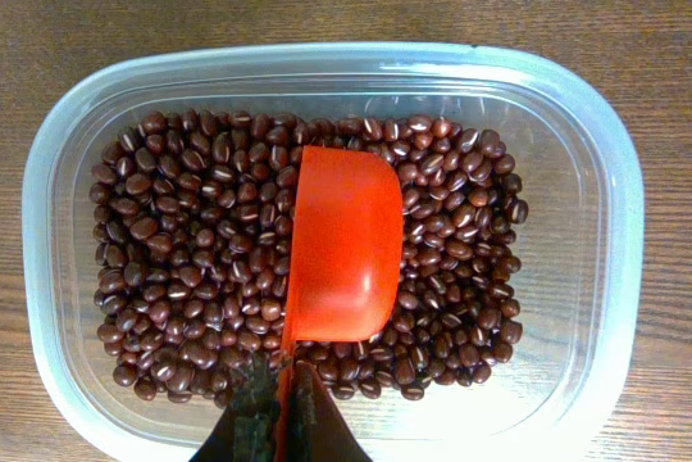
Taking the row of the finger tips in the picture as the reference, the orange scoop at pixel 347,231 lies above it.
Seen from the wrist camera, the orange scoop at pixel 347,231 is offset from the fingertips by 0.015 m right.
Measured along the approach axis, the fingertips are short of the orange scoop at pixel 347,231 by 0.025 m.
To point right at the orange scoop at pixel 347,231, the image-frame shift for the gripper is up.
